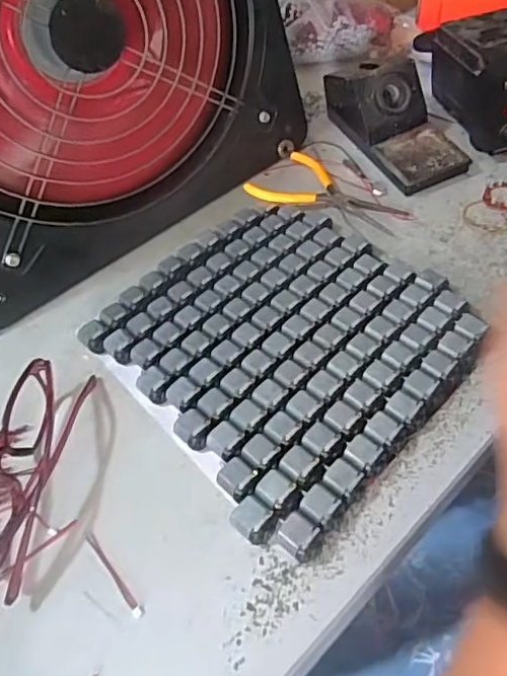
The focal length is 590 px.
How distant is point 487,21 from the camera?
0.520 meters

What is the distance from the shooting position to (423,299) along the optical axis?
42.1 centimetres

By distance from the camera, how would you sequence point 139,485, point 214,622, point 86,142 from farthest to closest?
point 86,142 > point 139,485 > point 214,622

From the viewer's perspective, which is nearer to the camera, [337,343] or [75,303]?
[337,343]

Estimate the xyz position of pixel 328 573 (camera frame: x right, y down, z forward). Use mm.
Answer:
(42, 123, 343)

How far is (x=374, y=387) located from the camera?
387 mm

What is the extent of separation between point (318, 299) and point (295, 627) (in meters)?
0.208

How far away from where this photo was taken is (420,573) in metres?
0.452

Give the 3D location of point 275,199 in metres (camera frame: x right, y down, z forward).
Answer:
(0.020, -0.126, 0.511)

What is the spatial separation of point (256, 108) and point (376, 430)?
316 millimetres

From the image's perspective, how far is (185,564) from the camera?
361 mm

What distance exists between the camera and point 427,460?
14.50 inches

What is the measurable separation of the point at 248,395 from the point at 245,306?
7.6 centimetres

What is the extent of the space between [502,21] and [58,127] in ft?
1.390

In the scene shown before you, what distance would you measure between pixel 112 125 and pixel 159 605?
33.0 centimetres

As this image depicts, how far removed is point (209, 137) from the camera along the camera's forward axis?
1.677 ft

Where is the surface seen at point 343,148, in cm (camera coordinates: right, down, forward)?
(9.2, -19.5, 57.1)

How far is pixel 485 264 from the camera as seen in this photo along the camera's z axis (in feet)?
1.477

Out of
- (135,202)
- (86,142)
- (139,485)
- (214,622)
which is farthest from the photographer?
(135,202)

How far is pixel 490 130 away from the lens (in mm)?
501

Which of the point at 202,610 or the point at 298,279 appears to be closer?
the point at 202,610

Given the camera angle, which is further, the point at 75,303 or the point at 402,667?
the point at 75,303

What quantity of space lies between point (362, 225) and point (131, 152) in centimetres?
20.1
